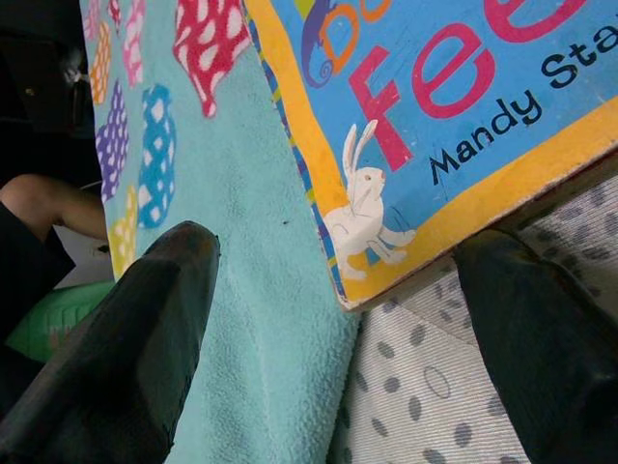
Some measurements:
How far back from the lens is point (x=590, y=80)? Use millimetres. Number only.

71

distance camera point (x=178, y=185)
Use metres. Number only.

0.267

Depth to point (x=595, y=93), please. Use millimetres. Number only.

71

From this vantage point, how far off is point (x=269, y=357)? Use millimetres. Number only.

162

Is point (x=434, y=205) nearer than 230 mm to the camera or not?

Yes.

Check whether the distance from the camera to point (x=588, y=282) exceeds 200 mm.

No.

